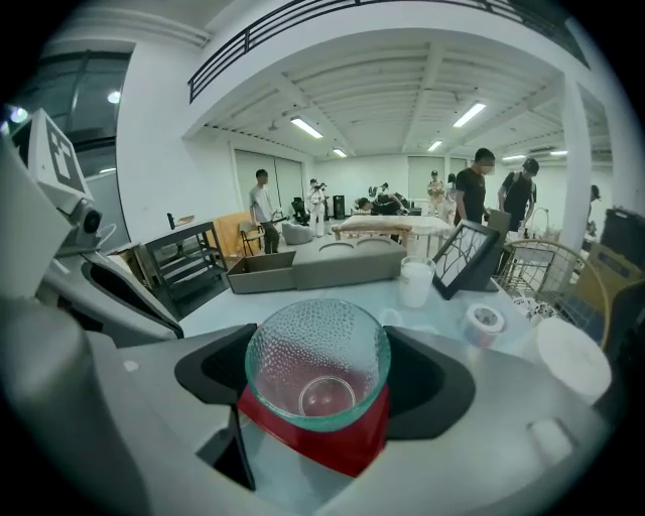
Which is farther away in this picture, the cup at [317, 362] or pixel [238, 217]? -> I'd go with pixel [238, 217].
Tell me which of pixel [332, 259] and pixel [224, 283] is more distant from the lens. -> Pixel [224, 283] is the farther one.
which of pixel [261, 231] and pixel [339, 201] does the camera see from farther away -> Pixel [339, 201] is the farther one.
